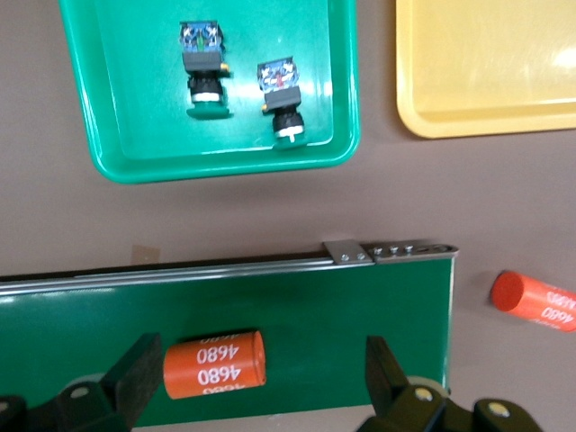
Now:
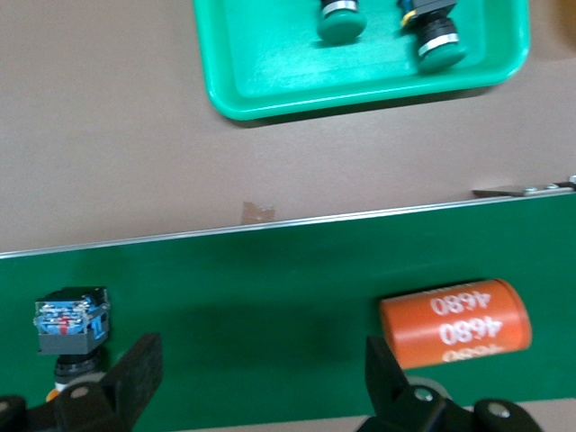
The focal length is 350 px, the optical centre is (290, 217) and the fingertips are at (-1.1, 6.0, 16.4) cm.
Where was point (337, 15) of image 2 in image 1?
[203, 106]
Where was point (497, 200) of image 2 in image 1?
[311, 266]
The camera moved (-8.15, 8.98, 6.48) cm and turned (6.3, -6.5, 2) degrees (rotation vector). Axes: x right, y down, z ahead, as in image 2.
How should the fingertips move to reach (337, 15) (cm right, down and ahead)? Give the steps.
Same point in image 1: (203, 106)
Lens distortion: small
With the camera's turn undone = (203, 106) rotated by (-6.3, 6.5, -2) degrees = (243, 151)
Parallax in y = 151 - 15 = 136 px
Pixels from centre = 151 - 217 = -66 px
Depth = (focal length * move down - pixels from centre * move ahead) / parallax = (350 * 8.98 - (-66) * 6.48) / 136 = (3143 - (-427.68)) / 136 = 3570.68 / 136 = 26.3 cm
Right of the camera: about 3.6 cm
Down from the camera: about -15.4 cm
Offset = (right, down, depth) - fingertips = (3.6, -15.4, 26.3) - (-1.1, 6.0, 16.4) = (4.7, -21.4, 9.9) cm
Would the fingertips close on that exact spot? no
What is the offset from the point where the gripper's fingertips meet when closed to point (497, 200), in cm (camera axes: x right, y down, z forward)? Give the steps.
Same point in image 1: (311, 266)
Lens distortion: small
With the camera's turn undone = (311, 266) rotated by (-6.3, 6.5, -2) degrees = (355, 306)
Parallax in x = 355 - 497 = -142 px
Pixels from centre = 355 - 290 = 65 px
Depth = (focal length * move right - pixels from centre * move ahead) / parallax = (350 * (-8.15) - 65 * 6.48) / (-142) = (-2852.5 - 421.2) / (-142) = -3273.7 / (-142) = 23.1 cm
Right of the camera: about 13.9 cm
Down from the camera: about -1.1 cm
Offset = (right, down, depth) - fingertips = (13.9, -1.1, 23.1) - (-1.1, 6.0, 16.4) = (15.0, -7.1, 6.7) cm
Would the fingertips close on that exact spot? no
